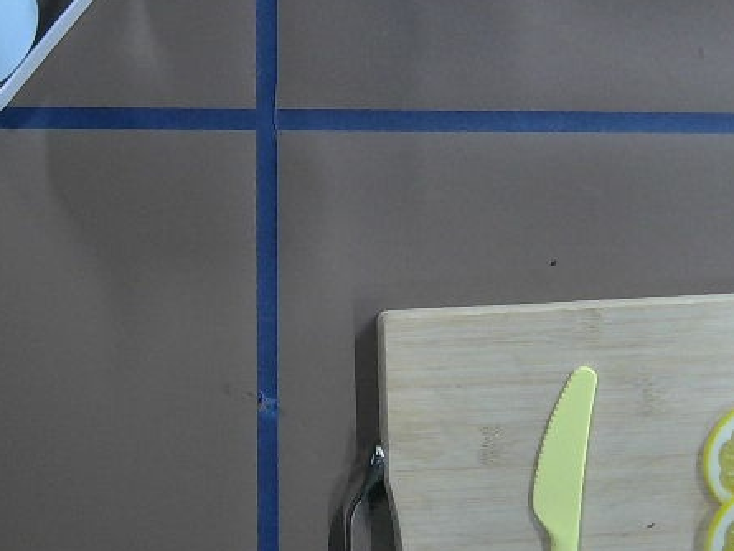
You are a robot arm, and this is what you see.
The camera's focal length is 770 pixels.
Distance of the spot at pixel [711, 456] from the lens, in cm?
37.4 cm or so.

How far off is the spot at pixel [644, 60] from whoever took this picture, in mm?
The camera is 376 mm from the spot at pixel [644, 60].

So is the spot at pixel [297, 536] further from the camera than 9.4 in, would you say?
Yep

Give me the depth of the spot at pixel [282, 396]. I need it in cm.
Approximately 36.2 cm.

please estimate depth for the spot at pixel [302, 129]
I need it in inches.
Its depth is about 14.1 in.

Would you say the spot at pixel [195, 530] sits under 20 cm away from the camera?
Nope

